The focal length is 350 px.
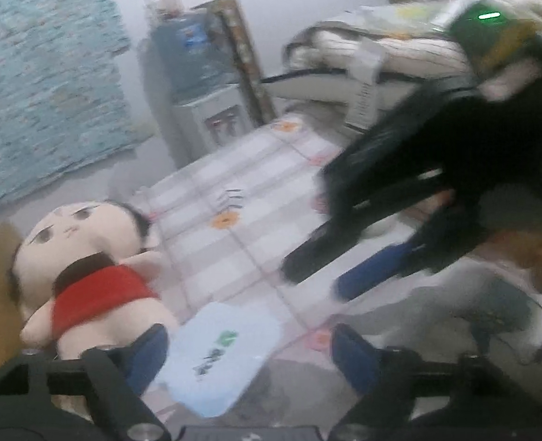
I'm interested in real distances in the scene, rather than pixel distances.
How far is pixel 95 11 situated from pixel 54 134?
2.091ft

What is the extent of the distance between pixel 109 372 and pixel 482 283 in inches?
9.29

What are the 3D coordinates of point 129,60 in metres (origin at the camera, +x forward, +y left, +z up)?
(1.504, 0.677, 0.800)

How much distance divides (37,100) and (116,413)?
68.42 inches

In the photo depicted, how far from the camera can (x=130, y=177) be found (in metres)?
1.692

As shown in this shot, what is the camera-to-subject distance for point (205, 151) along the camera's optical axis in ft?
5.537

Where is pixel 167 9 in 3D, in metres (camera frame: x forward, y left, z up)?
(1.358, 0.455, 0.978)

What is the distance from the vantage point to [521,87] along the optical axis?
0.357 feet

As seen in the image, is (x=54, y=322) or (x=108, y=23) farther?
(x=108, y=23)

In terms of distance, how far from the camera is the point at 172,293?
31.9 centimetres

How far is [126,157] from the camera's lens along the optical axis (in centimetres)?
165.2

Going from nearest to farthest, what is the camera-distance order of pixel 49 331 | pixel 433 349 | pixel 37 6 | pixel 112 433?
pixel 112 433 → pixel 433 349 → pixel 49 331 → pixel 37 6

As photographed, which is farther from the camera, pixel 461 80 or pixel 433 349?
pixel 433 349

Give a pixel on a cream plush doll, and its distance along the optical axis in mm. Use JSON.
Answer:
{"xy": [92, 276], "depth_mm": 259}

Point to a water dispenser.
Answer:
(200,83)

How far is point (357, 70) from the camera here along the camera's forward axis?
1.372 feet

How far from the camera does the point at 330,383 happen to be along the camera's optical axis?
0.646ft

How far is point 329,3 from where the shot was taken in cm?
190.5

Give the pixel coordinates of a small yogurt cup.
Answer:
(219, 360)

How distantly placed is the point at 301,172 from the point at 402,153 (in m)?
0.301
